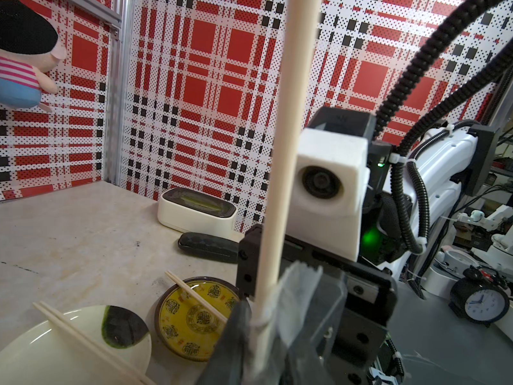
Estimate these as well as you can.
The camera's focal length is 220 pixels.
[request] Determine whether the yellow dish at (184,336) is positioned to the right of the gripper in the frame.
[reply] no
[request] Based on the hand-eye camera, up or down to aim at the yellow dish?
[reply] down
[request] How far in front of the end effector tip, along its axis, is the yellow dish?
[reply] ~12.6 centimeters
